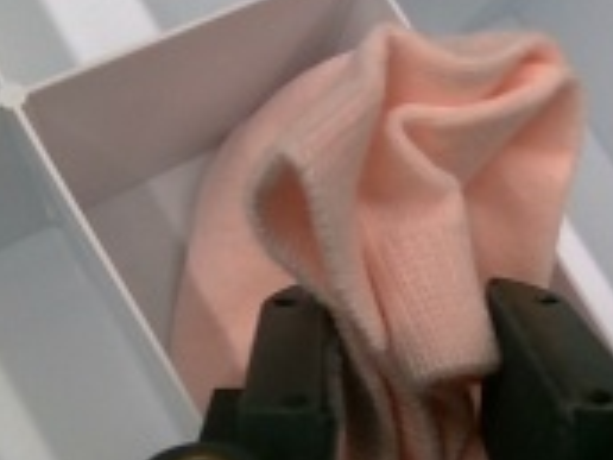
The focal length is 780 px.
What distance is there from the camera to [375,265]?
0.086 metres

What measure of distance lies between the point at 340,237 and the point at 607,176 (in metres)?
0.120

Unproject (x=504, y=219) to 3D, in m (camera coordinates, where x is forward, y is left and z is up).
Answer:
(0.096, -0.025, 0.001)

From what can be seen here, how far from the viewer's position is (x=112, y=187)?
0.504 feet

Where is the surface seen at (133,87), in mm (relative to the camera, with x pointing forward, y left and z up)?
(124, 27, 22)

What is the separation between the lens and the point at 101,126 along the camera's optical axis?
13.0cm

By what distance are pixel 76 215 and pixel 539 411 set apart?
66 millimetres

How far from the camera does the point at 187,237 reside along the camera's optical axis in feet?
0.519

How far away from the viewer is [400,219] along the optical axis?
0.086 metres

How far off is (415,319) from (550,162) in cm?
2.7

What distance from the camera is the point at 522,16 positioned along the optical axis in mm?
184

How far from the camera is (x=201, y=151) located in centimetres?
16.2

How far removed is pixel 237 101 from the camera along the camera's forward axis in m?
0.149

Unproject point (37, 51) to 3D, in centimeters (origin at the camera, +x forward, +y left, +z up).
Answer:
(16.8, 5.6, 3.7)

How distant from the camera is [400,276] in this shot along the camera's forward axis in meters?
0.085

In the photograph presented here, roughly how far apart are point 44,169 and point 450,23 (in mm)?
98
